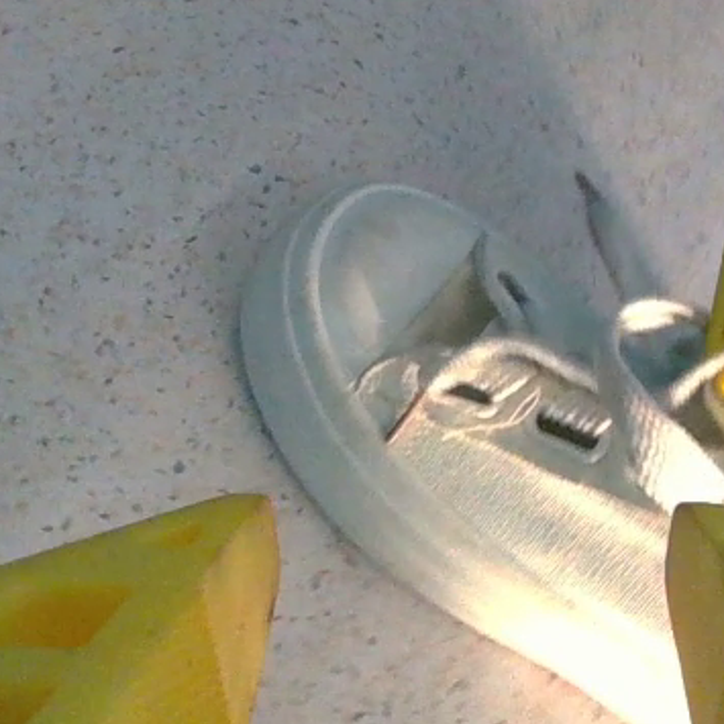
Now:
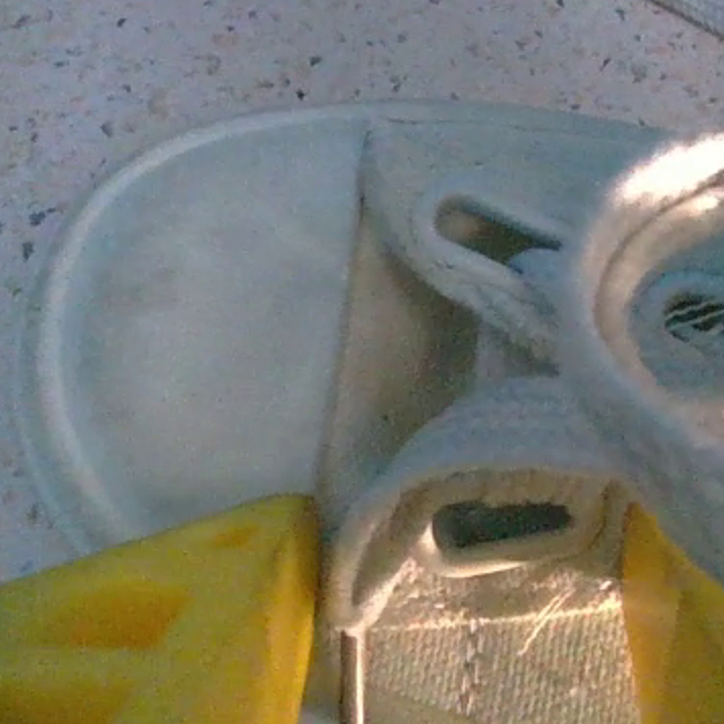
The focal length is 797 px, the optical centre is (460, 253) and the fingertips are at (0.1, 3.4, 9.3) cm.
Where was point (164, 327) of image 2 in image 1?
[382, 243]
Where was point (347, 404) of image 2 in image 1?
[433, 315]
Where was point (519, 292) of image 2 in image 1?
[517, 316]
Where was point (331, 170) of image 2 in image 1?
[464, 237]
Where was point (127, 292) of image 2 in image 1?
[371, 223]
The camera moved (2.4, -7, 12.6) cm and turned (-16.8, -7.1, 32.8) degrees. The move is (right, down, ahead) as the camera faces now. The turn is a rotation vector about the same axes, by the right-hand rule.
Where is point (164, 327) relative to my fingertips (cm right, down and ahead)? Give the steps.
Same point in image 1: (382, 243)
Lens distortion: small
With the camera's turn undone = (382, 243) rotated by (16.8, 7.1, -32.8) degrees = (415, 33)
Disparity in y = 33 - 327 = -294 px
Pixels from centre = 33 - 253 = -220 px
Depth = (focal length × move down - pixels from centre × move ahead) / disparity = (797 × (-7) - (-220) × 12.6) / (-294) = (-5579 - (-2772)) / (-294) = -2807 / (-294) = 9.5 cm
Right of the camera = (x - centre x) × depth / focal length = (164 - 460) × 9.5 / 797 = -3.5 cm
Down from the camera = (y - centre y) × depth / focal length = (327 - 253) × 9.5 / 797 = 0.9 cm
Offset = (right, down, depth) - fingertips = (-3.5, 0.9, 9.5) - (0.1, 3.4, 9.3) = (-3.6, -2.5, 0.2) cm
Between the fingers? no
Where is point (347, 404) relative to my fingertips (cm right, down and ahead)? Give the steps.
Same point in image 1: (433, 315)
Lens distortion: small
With the camera's turn undone = (433, 315) rotated by (16.8, 7.1, -32.8) degrees = (500, 68)
Disparity in y = 68 - 404 = -336 px
Pixels from centre = 68 - 253 = -185 px
Depth = (focal length × move down - pixels from centre × move ahead) / disparity = (797 × (-7) - (-185) × 12.6) / (-336) = (-5579 - (-2331)) / (-336) = -3248 / (-336) = 9.7 cm
Right of the camera = (x - centre x) × depth / focal length = (347 - 460) × 9.7 / 797 = -1.4 cm
Down from the camera = (y - centre y) × depth / focal length = (404 - 253) × 9.7 / 797 = 1.8 cm
Offset = (right, down, depth) - fingertips = (-1.4, 1.8, 9.7) - (0.1, 3.4, 9.3) = (-1.5, -1.6, 0.4) cm
Between the fingers? maybe
